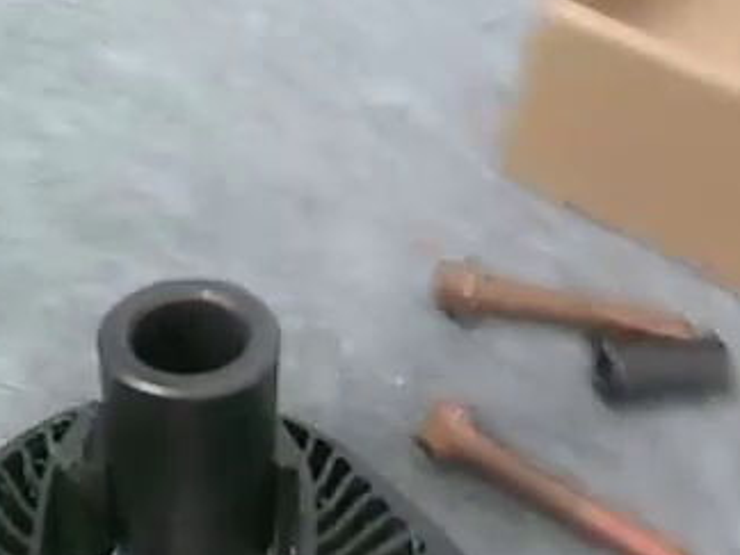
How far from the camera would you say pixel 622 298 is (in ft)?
1.086

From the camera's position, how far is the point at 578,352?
1.033ft

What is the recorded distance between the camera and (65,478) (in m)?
0.112

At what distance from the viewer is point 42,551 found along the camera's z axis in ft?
0.329

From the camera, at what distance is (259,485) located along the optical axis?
0.393 feet

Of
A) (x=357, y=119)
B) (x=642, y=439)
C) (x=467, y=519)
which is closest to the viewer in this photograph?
(x=467, y=519)

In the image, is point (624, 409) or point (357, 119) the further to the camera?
point (357, 119)

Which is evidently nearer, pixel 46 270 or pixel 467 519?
pixel 467 519

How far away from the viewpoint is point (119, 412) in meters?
0.109

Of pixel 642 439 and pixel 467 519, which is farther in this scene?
pixel 642 439

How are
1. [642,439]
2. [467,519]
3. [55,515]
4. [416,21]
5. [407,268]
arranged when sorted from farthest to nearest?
1. [416,21]
2. [407,268]
3. [642,439]
4. [467,519]
5. [55,515]

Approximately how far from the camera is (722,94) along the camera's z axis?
0.966 feet

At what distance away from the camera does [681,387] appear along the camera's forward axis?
0.299 metres

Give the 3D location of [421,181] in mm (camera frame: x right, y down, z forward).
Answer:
(17, -32, 351)

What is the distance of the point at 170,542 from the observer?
0.119 meters

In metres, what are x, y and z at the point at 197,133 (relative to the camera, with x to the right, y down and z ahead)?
(-0.059, -0.050, 0.351)

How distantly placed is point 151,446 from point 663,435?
0.220 m

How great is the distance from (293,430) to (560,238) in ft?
0.749

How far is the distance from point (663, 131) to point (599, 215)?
4.2 cm

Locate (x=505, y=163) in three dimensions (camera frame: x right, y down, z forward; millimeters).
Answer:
(45, -38, 353)

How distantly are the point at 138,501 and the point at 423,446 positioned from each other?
0.168 metres
